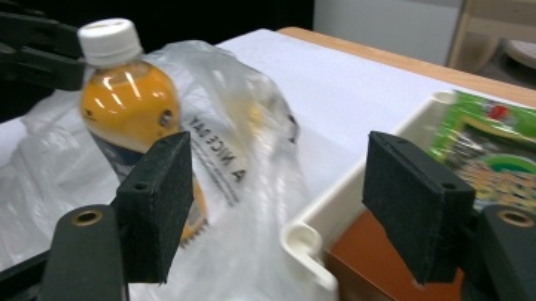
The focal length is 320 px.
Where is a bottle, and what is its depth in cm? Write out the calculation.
Position in the image: (128, 105)
Endpoints: (82, 116), (157, 67)
Size in pixels = sqrt((157 - 82)^2 + (116 - 67)^2) = 90 px
Real size: about 4.6 cm
Distance = focal length * real size / size in pixels = 320 * 4.6 / 90 = 16.4 cm
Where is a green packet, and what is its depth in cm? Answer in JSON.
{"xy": [502, 140], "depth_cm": 21.2}
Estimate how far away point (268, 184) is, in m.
0.20
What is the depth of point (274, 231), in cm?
18.2
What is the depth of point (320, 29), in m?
1.72
